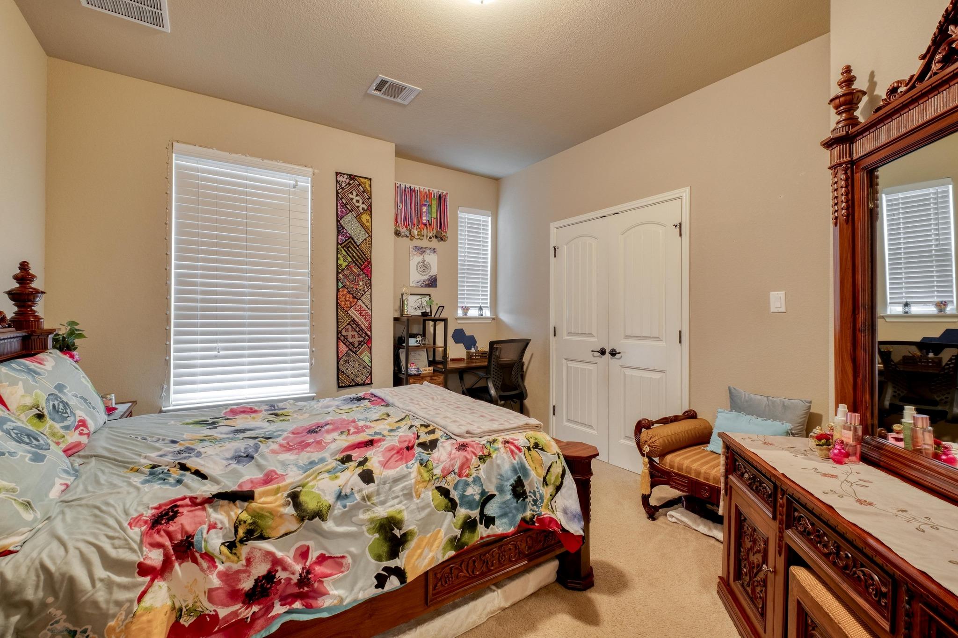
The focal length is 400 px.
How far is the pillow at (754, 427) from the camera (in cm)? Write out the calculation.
Edge pixels: (715, 419), (790, 434)
True size: about 43.7 cm
Size in pixels = sqrt((790 - 715)^2 + (434 - 419)^2) = 76 px
Depth = focal length * true size / size in pixels = 400 * 43.7 / 76 = 230.0 cm
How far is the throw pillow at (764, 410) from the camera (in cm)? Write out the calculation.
Edge pixels: (729, 405), (808, 419)
True size: about 45.3 cm
Size in pixels = sqrt((808 - 729)^2 + (419 - 405)^2) = 80 px
Depth = focal length * true size / size in pixels = 400 * 45.3 / 80 = 226.5 cm
